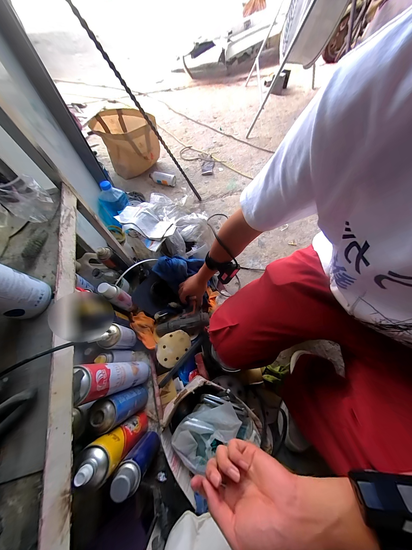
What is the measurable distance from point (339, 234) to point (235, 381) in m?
0.527

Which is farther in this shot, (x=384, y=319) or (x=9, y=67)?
(x=9, y=67)

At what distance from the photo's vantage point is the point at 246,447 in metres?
0.251

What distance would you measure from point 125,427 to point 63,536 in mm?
257

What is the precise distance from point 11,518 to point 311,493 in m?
0.308

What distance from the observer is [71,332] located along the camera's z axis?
407 millimetres

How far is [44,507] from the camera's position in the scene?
17.4 cm

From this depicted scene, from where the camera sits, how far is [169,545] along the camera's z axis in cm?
29.2

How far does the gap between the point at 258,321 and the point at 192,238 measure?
0.432m

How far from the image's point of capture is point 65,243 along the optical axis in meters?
0.319

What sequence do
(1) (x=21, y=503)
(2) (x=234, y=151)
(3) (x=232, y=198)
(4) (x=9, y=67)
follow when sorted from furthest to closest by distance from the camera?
1. (2) (x=234, y=151)
2. (3) (x=232, y=198)
3. (4) (x=9, y=67)
4. (1) (x=21, y=503)

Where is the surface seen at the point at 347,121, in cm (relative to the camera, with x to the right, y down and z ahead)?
(12.7, -13.8, 16.2)

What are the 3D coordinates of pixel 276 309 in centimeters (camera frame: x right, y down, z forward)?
(15.9, 7.7, 40.2)

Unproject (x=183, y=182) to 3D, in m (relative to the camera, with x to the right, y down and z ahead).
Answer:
(-0.144, -0.596, 1.157)

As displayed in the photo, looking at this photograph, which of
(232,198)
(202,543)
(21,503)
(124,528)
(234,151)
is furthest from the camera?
(234,151)

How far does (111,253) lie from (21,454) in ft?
1.560

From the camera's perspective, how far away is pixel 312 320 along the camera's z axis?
1.261 feet

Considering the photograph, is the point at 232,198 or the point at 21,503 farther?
the point at 232,198

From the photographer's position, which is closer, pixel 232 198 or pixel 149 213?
pixel 149 213

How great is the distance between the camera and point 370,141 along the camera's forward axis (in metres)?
0.162

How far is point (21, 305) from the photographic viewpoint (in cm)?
23.9

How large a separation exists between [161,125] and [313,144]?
1.834m

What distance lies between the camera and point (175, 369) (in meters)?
0.579
